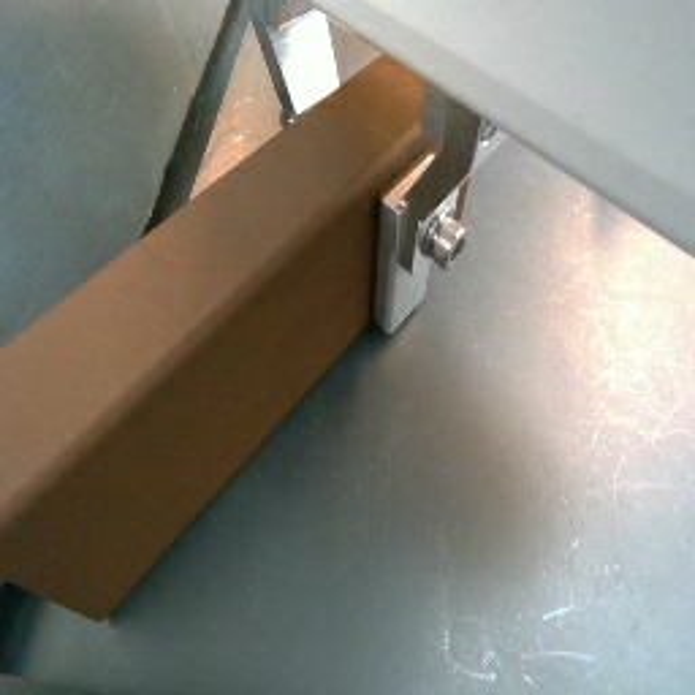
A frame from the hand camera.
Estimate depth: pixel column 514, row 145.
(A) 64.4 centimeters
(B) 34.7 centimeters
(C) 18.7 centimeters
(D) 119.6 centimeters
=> C
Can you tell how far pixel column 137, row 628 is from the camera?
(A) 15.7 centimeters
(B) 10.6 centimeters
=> B
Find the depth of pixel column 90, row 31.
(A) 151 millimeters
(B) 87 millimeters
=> A
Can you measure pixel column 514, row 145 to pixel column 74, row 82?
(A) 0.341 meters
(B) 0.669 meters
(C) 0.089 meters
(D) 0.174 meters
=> D
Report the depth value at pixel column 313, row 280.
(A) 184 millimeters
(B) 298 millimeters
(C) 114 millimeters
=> C
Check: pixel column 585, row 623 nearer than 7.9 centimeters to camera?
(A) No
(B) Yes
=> A
